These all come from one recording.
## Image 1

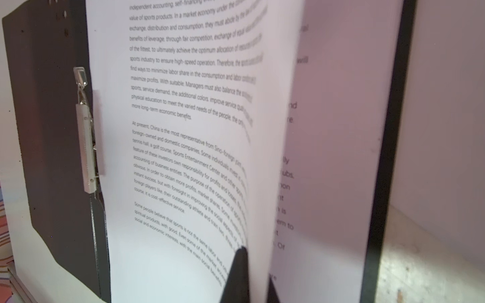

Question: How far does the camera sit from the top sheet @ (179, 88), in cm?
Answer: 14.9 centimetres

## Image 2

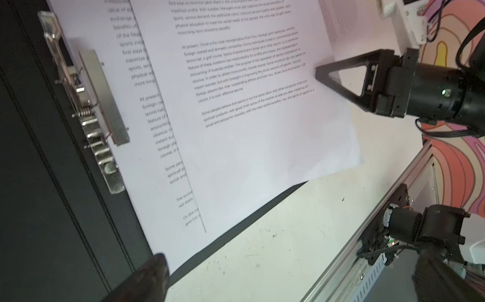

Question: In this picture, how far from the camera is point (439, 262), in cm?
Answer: 7.6 centimetres

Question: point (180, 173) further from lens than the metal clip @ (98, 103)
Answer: yes

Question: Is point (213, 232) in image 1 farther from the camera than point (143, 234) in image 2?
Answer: no

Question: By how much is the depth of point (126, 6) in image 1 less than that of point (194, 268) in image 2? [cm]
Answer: 12.2 centimetres

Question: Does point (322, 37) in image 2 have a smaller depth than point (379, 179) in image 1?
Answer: no

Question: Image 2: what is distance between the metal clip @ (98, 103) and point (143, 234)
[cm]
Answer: 11.6 centimetres

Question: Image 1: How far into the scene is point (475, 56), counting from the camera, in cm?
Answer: 7.1 centimetres

